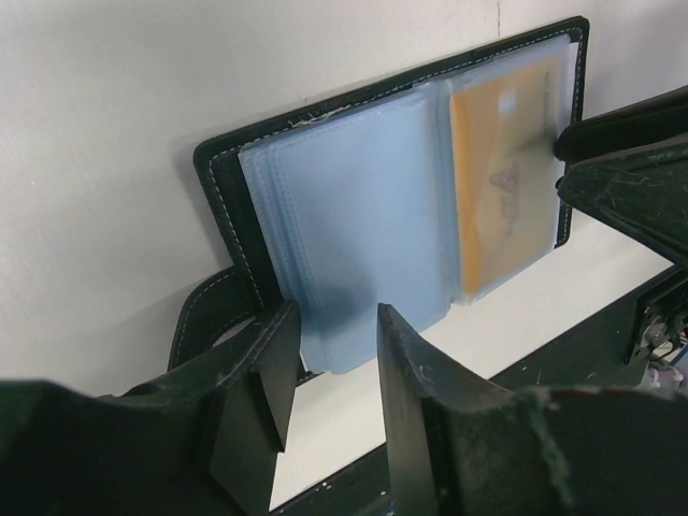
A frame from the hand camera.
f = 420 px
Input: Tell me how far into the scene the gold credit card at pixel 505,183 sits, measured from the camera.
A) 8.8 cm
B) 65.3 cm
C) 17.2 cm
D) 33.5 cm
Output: C
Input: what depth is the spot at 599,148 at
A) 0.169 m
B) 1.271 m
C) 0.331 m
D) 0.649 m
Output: A
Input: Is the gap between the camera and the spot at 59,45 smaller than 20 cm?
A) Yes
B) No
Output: A
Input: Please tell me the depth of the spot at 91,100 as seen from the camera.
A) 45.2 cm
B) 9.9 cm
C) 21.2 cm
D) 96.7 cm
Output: B
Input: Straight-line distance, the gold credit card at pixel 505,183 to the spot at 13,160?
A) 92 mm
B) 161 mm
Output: B
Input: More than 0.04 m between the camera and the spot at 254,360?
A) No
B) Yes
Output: B
